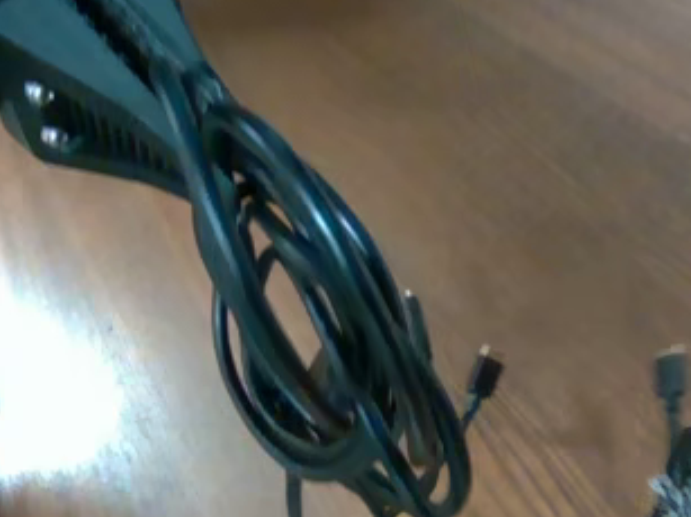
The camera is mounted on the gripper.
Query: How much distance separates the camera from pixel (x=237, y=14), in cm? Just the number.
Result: 85
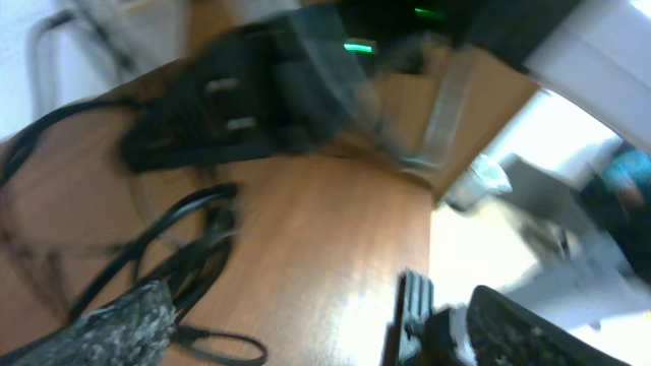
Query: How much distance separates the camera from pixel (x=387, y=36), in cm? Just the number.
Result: 20
